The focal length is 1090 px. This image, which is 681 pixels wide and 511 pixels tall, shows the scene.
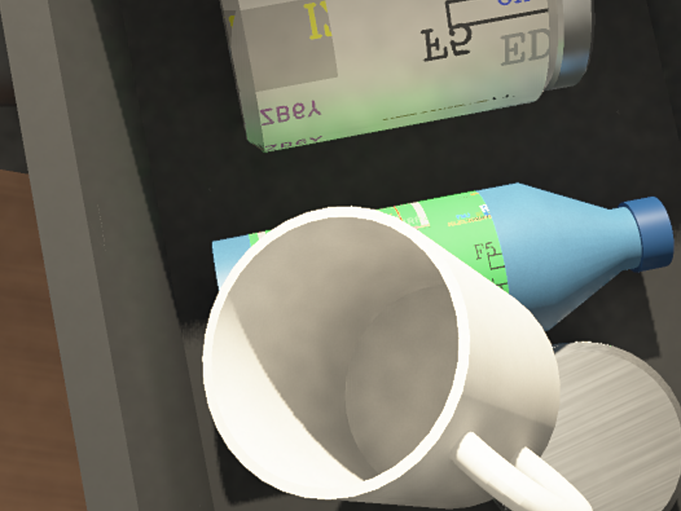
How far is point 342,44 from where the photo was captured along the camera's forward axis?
0.405 meters

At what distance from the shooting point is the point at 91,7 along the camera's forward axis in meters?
0.363

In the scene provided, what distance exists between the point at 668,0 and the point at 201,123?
0.698 ft

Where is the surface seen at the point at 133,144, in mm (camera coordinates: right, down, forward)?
(-80, -43, 422)

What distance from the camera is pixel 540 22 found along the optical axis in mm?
413

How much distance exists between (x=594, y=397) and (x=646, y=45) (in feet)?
0.548

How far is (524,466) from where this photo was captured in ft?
1.162

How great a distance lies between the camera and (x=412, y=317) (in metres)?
0.409

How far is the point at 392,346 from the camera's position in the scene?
41.0 centimetres

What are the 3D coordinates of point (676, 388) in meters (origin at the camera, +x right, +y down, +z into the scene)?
(0.149, 0.059, 0.486)

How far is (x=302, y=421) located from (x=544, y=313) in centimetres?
11.7

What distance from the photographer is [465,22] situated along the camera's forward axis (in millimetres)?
409

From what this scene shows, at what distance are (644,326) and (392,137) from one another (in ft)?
0.460

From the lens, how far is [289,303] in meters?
0.362

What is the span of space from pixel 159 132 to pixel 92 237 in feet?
0.736

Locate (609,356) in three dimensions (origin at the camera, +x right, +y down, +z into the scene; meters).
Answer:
(0.110, 0.041, 0.450)

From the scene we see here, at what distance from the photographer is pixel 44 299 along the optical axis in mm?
477

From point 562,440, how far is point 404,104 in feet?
0.495
